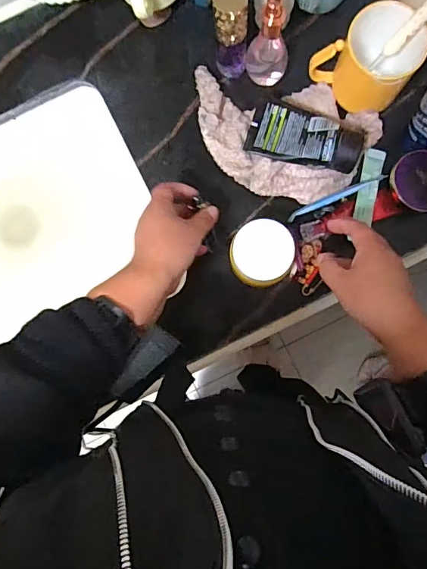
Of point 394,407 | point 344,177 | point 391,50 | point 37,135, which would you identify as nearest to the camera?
point 394,407

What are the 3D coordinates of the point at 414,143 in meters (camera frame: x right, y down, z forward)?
(0.242, -0.169, 0.521)

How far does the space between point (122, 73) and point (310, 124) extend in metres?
0.25

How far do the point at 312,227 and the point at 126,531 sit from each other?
40.5 centimetres

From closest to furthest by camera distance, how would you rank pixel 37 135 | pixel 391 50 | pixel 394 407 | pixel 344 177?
pixel 394 407 → pixel 391 50 → pixel 344 177 → pixel 37 135

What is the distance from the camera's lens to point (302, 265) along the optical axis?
0.52 metres

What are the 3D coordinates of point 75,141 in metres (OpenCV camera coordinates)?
(-0.211, -0.219, 0.686)

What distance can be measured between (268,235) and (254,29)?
0.24 meters

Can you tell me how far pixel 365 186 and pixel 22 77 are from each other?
17.69 inches

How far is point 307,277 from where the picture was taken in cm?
52.3

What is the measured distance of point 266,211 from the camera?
0.55m

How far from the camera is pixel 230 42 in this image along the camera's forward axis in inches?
19.04

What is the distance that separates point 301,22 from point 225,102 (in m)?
0.14

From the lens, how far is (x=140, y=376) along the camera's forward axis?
1.198 ft

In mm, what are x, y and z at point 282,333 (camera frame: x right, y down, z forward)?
(203, 144, 1262)

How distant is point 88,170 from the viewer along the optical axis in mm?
710

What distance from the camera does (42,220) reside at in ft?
2.31

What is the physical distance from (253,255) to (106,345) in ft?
0.67

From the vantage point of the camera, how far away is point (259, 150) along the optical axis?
50.4 centimetres

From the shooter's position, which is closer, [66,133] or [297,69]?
[297,69]

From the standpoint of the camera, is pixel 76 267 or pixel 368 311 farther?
pixel 76 267

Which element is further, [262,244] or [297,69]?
[297,69]

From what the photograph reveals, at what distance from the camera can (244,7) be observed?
17.63 inches
